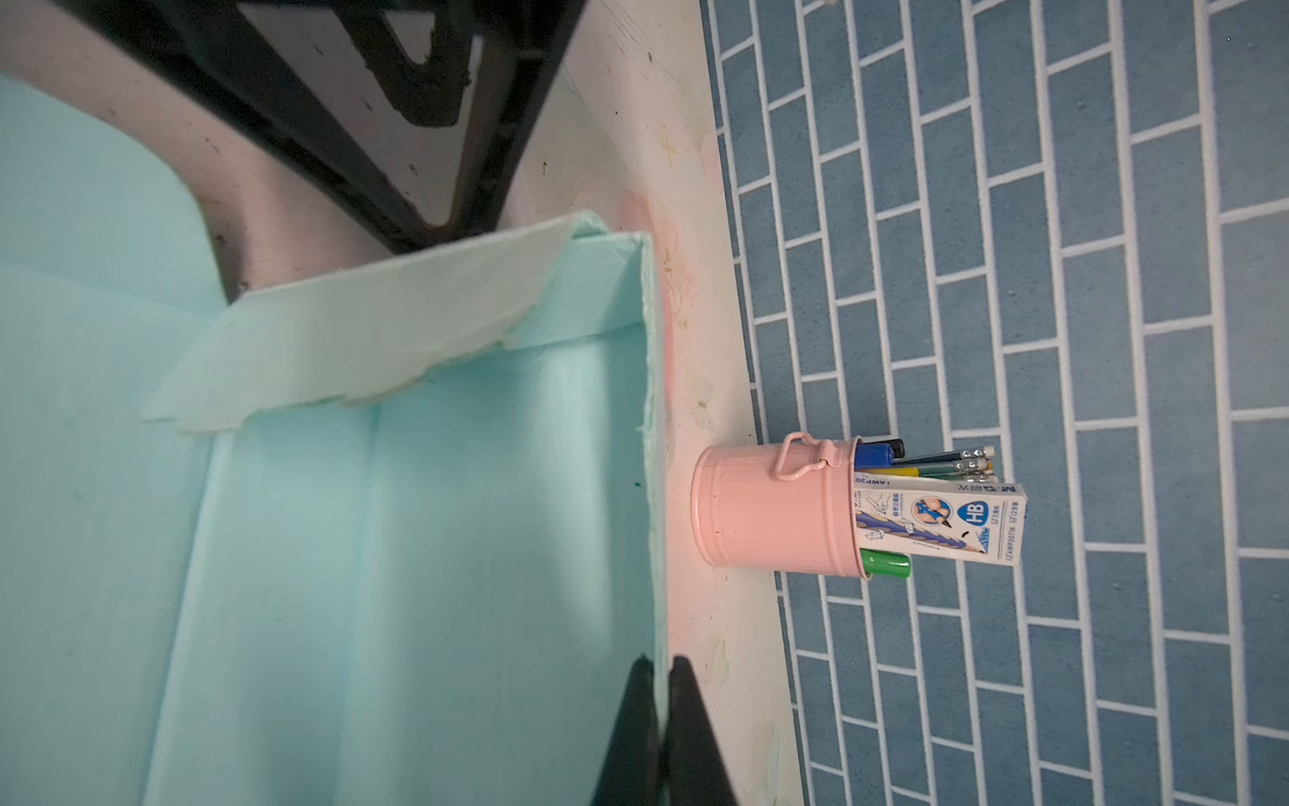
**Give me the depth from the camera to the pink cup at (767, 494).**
Relative to the camera, the pink cup at (767, 494) sits at a depth of 32.4 centimetres.

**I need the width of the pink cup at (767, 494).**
The pink cup at (767, 494) is approximately 11.3 centimetres in width.

